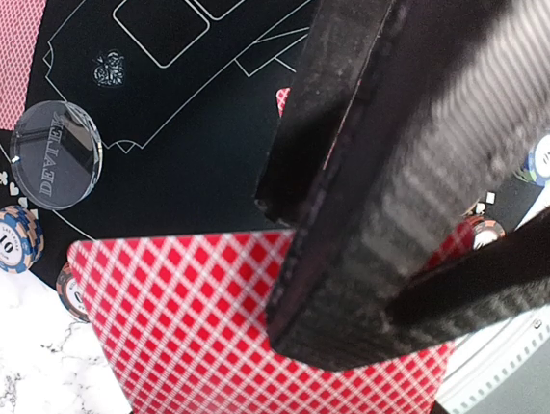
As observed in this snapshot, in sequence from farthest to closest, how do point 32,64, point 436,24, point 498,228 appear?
point 498,228
point 32,64
point 436,24

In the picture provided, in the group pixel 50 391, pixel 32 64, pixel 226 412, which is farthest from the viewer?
pixel 50 391

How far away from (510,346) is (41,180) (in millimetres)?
392

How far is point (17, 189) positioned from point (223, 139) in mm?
134

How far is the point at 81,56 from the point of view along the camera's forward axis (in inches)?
5.52

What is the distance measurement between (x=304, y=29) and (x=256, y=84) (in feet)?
0.123

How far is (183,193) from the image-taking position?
167 millimetres

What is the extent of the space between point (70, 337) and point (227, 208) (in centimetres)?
15.7

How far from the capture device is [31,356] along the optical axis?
0.645 ft

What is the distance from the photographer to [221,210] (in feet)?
0.560

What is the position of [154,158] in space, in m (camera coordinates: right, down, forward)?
(-0.062, -0.025, 0.160)

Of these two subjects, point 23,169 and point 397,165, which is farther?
point 23,169

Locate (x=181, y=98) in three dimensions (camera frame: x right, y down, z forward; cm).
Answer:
(-4.7, -5.4, 15.2)

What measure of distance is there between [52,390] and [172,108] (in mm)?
261

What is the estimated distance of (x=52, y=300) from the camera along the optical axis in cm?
18.3

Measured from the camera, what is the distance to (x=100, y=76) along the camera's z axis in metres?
0.145

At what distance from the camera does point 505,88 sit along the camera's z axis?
0.019 meters

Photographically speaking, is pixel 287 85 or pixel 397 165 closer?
pixel 397 165

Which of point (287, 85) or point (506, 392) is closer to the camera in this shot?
point (287, 85)

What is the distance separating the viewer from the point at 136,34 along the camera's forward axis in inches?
5.52

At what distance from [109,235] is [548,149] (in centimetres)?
27.1

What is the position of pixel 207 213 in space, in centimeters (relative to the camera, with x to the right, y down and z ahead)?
(-3.6, 0.3, 17.1)

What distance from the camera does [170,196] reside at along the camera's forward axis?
16.6 cm
